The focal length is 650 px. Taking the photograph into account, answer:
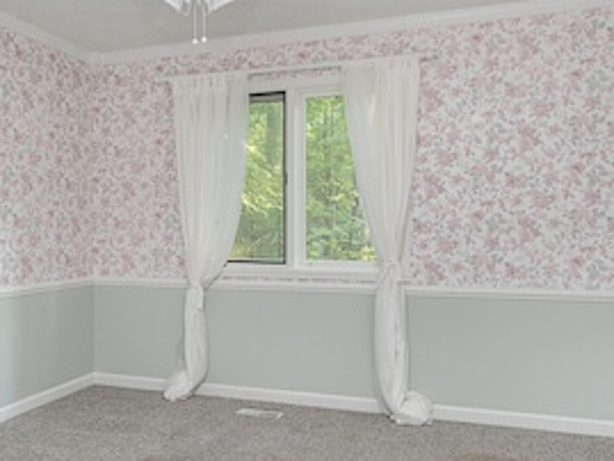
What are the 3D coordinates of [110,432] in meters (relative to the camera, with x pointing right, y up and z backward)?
(-1.09, -1.11, -3.46)

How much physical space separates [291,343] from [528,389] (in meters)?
1.40

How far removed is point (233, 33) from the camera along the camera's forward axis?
4149mm

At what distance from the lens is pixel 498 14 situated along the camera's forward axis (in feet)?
12.5

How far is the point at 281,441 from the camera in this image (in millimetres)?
3444

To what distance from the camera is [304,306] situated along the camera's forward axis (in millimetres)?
4159

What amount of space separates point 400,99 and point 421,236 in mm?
823

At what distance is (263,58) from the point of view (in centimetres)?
421

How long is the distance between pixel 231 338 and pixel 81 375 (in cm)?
111

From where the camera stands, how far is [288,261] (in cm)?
426

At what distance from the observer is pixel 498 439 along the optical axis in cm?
361

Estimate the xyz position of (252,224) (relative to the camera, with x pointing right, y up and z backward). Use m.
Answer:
(-0.39, 0.04, -4.37)

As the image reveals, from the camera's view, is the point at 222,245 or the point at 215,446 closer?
the point at 215,446

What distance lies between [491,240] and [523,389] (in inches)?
33.6

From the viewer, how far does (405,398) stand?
3.87 m

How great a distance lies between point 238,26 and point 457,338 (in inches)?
91.0

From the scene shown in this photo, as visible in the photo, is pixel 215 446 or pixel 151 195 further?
pixel 151 195

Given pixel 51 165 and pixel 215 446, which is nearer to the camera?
pixel 215 446

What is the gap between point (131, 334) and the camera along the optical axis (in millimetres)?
4441

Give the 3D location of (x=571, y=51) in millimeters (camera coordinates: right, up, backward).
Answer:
(1427, 987, -3765)

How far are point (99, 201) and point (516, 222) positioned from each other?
2.76 meters
